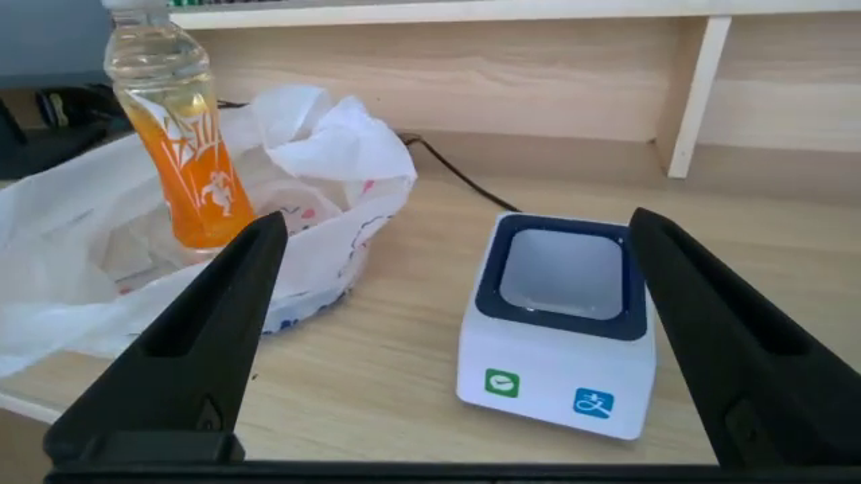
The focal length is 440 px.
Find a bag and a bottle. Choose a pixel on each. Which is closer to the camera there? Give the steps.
Bag: at (97, 264), depth ~ 38.7 cm
Bottle: at (156, 61), depth ~ 30.5 cm
Compare the depths: 30.5 < 38.7
Answer: bottle
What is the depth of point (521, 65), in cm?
56.5
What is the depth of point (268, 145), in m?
0.389
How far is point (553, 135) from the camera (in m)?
0.605
